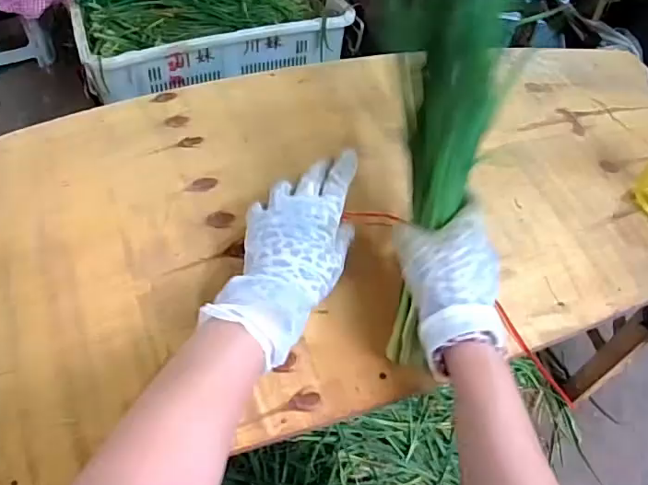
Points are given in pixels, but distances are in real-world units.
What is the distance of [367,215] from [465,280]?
188 mm

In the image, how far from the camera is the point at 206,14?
4.826ft

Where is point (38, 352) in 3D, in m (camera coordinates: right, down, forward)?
(-0.241, 0.089, 0.431)

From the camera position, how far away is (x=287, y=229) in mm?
447

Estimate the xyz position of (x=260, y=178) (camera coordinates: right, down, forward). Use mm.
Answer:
(-65, -67, 587)

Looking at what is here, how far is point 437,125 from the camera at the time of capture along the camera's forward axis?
18.29 inches

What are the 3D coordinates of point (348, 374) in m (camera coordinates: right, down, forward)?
(0.021, 0.106, 0.452)

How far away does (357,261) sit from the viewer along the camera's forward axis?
0.531m

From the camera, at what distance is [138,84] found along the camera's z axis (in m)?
1.283

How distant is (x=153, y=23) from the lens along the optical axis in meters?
1.442

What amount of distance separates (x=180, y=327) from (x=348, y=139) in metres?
0.300

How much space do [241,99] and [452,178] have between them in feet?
1.069

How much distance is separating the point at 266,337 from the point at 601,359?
0.902 meters

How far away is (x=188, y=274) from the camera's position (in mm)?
499

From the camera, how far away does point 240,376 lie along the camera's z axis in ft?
1.119

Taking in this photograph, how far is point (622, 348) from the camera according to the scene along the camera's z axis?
3.267 feet
